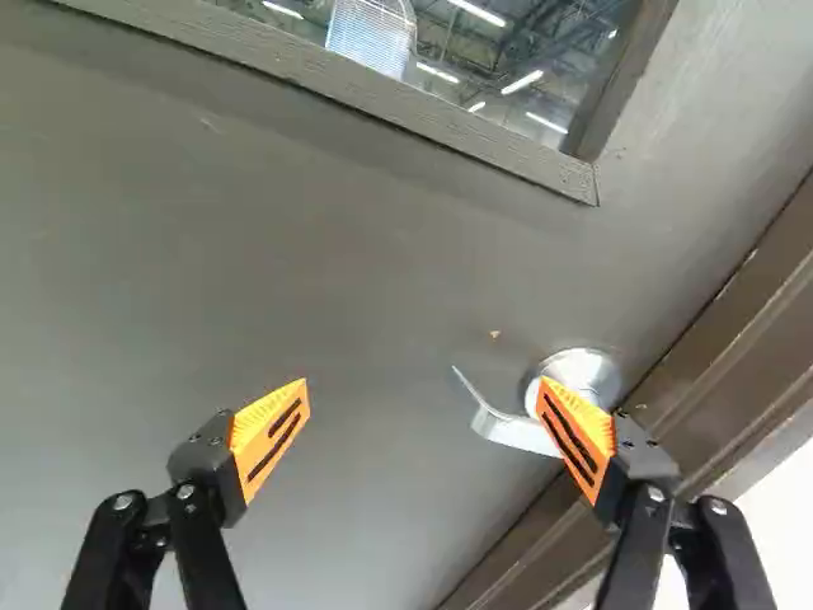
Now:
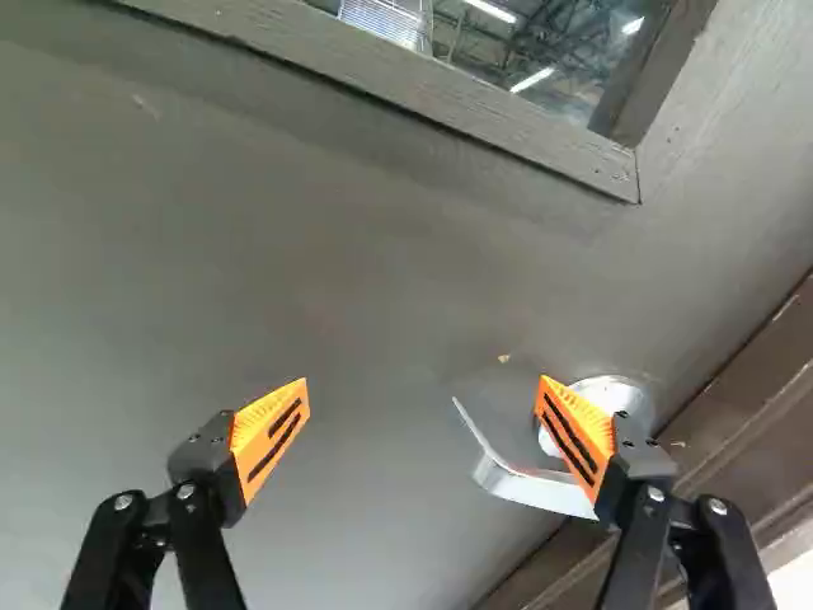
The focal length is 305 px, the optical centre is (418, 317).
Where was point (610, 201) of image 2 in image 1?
[575, 204]
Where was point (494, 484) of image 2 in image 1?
[489, 432]
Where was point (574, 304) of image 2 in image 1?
[551, 288]
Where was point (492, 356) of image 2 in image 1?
[484, 332]
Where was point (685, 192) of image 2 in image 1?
[636, 196]
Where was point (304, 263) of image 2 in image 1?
[331, 256]
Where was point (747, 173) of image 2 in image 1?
[686, 180]
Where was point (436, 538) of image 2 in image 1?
[438, 499]
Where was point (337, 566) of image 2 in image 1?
[350, 528]
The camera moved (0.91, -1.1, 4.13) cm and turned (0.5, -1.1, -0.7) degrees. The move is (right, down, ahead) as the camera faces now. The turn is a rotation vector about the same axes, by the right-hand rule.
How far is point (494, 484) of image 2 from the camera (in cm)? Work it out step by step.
In image 1: (489, 432)
Lens distortion: small
Without the rotation = (489, 432) rotated by (-0.5, 1.1, 0.7) degrees = (494, 436)
Shift in y = 436 - 484 = -48 px
Pixels from centre = 436 - 317 = 119 px
Depth = (focal length * move down - pixels from centre * move ahead) / shift = (305 * (-1.1) - 119 * 4.13) / (-48) = (-335.5 - 491.47) / (-48) = -826.97 / (-48) = 17.2 cm
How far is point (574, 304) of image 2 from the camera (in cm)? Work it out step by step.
In image 1: (551, 288)
Lens distortion: small
Without the rotation = (551, 288) rotated by (-0.5, 1.1, 0.7) degrees = (558, 292)
Shift in x = 558 - 574 = -16 px
Pixels from centre = 558 - 418 = 140 px
Depth = (focal length * move right - pixels from centre * move ahead) / shift = (305 * 0.91 - 140 * 4.13) / (-16) = (277.55 - 578.2) / (-16) = -300.65 / (-16) = 18.8 cm
